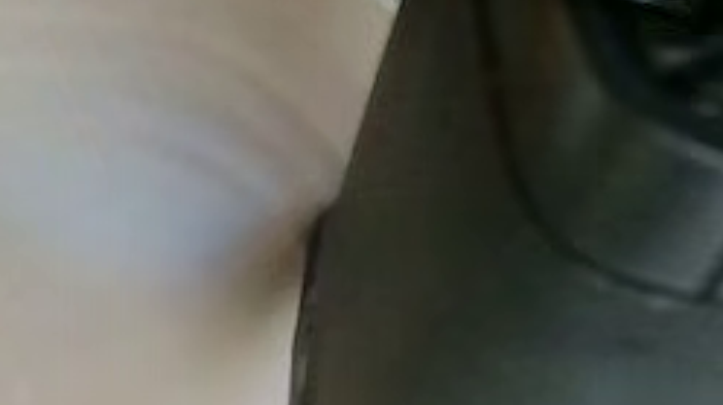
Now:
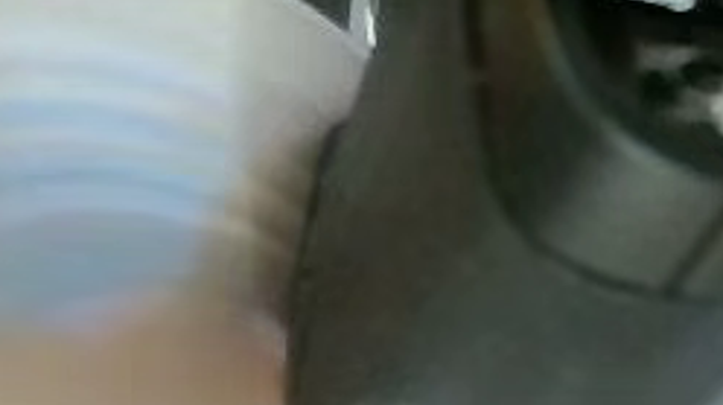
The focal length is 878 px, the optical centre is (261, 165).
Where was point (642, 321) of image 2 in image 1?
on the gripper
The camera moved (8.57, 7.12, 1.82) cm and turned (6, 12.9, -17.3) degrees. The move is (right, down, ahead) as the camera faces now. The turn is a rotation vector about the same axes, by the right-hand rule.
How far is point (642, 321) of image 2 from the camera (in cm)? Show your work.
Same point in image 1: it moves with the camera, so can't triangulate
Estimated depth ≈ 5.6 cm
